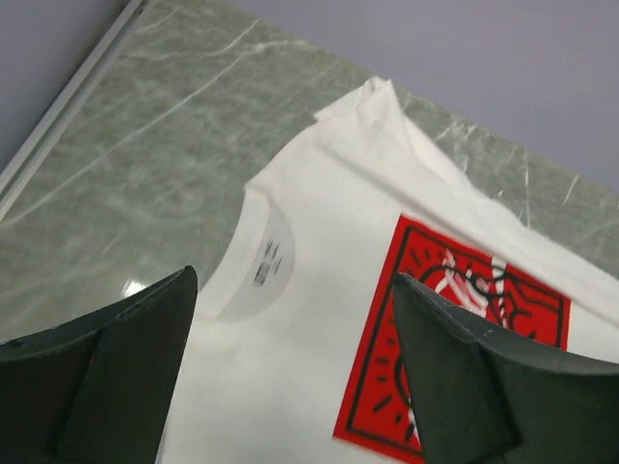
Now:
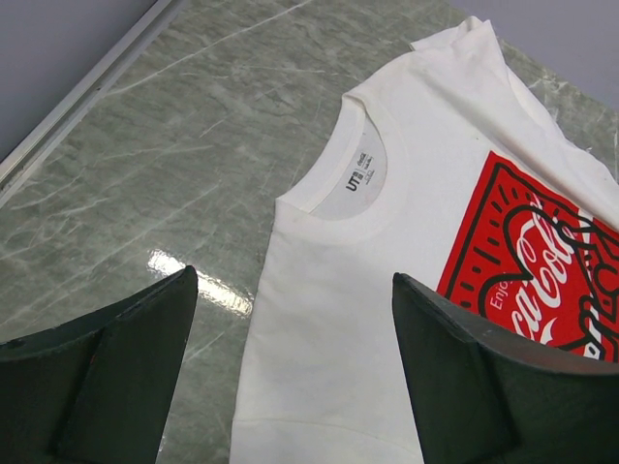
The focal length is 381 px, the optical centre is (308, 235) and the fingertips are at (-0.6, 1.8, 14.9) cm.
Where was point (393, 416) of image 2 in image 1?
out of view
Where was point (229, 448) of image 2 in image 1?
out of view
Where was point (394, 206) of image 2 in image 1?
[304, 293]
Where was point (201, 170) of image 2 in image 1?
[104, 291]
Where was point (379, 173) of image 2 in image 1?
[287, 261]
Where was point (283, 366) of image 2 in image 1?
out of view
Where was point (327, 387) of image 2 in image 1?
out of view
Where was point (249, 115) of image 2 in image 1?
[150, 223]
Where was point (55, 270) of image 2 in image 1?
out of view
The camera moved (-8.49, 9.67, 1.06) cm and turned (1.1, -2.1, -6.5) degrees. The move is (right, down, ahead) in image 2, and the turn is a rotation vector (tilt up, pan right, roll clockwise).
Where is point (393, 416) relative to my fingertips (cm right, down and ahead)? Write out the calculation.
In image 1: out of view, so can't triangulate
Depth ≈ 32.5 cm
Right of the camera ≈ 7.3 cm
Down from the camera ≈ 15.6 cm
Offset = (right, down, depth) − fingertips = (7.3, 15.6, 32.5) − (-0.6, 1.8, 14.9) = (7.9, 13.8, 17.6) cm
Would the fingertips close on that exact spot? no
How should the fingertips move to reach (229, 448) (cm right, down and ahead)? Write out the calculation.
In image 1: out of view, so can't triangulate
Depth ≈ 28.7 cm
Right of the camera ≈ -6.1 cm
Down from the camera ≈ 16.3 cm
Offset = (right, down, depth) − fingertips = (-6.1, 16.3, 28.7) − (-0.6, 1.8, 14.9) = (-5.5, 14.5, 13.8) cm
Would the fingertips close on that exact spot? no
